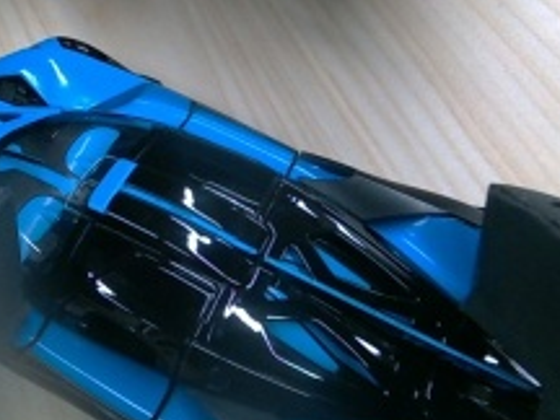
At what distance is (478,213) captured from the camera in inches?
3.81

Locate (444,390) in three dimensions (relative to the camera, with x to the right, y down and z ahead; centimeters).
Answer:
(2.2, 2.4, 8.1)

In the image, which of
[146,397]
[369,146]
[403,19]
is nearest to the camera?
[146,397]

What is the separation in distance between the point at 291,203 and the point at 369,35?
0.305 ft

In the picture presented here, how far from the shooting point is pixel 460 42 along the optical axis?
0.552 ft

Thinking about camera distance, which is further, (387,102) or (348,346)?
(387,102)

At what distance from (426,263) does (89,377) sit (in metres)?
0.053

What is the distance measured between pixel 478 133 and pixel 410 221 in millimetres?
72

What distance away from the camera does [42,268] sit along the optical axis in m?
0.082

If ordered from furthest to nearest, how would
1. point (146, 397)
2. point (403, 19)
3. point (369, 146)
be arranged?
point (403, 19) → point (369, 146) → point (146, 397)

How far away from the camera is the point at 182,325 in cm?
7.9

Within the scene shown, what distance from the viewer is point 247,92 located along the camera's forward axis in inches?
6.02

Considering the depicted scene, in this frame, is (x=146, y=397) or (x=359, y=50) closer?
(x=146, y=397)

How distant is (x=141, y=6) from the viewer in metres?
0.163

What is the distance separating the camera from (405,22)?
0.170 m

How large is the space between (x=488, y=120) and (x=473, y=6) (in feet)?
0.140

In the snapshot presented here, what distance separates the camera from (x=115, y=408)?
0.079 m

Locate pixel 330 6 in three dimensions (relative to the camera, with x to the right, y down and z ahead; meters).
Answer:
(0.015, -0.061, 0.170)

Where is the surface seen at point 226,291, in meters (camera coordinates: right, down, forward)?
(-0.008, 0.012, 0.081)

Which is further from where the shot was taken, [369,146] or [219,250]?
[369,146]

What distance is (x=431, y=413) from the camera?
0.263 feet

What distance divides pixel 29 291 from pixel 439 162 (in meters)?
0.105
